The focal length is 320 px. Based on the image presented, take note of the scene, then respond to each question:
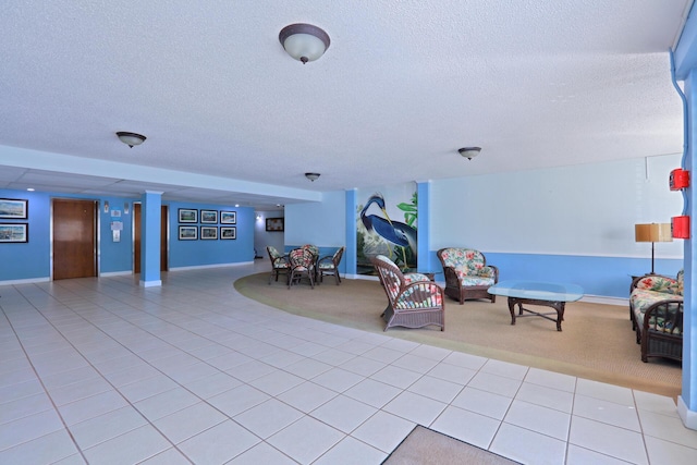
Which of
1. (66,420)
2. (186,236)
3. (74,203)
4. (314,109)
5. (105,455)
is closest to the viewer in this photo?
(105,455)

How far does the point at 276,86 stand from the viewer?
263cm

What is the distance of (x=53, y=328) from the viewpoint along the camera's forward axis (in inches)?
159

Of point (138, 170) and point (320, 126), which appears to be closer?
point (320, 126)

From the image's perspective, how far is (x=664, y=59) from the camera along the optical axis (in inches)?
86.9

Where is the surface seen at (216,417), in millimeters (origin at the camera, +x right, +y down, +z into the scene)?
(-862, 1206, 2115)

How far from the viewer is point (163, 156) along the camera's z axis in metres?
4.98

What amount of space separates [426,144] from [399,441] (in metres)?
3.50

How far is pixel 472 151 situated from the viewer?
444 centimetres

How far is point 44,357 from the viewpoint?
3.10 meters

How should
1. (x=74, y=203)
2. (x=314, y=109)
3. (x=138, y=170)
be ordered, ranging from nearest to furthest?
(x=314, y=109), (x=138, y=170), (x=74, y=203)

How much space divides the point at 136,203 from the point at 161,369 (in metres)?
7.75

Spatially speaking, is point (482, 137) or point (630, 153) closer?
point (482, 137)

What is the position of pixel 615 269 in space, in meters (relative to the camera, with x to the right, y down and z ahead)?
(4.33, 0.60, 5.26)

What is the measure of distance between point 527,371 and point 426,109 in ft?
8.38

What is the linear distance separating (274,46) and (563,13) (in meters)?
1.67

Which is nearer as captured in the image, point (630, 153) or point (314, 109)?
point (314, 109)

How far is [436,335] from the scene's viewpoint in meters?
3.78

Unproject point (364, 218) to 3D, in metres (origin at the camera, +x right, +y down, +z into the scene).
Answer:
(0.41, -0.37, 8.41)

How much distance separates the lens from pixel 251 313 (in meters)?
4.87

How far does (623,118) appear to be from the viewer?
335 centimetres

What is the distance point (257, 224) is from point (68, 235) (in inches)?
291

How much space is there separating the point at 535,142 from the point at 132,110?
182 inches
